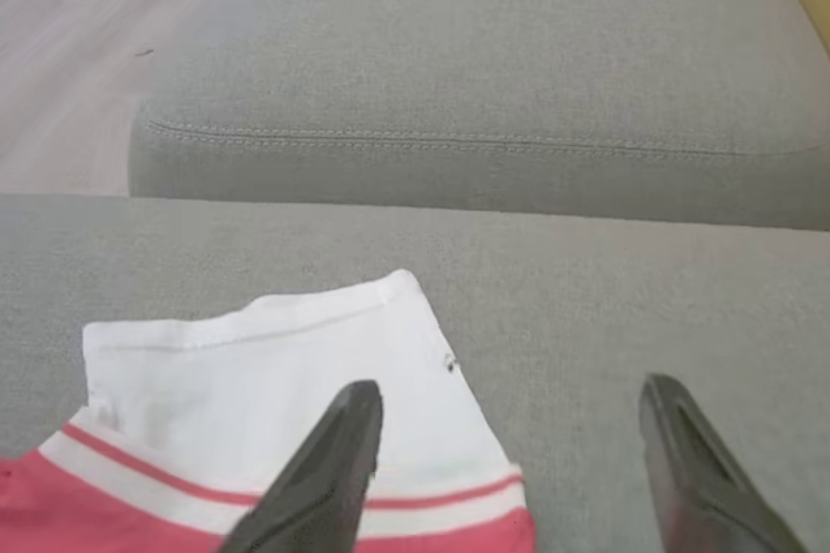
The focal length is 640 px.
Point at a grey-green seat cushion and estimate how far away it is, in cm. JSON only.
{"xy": [503, 35], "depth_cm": 46.7}
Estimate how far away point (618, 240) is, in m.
0.319
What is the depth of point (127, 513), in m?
0.196
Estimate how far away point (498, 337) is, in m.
0.260
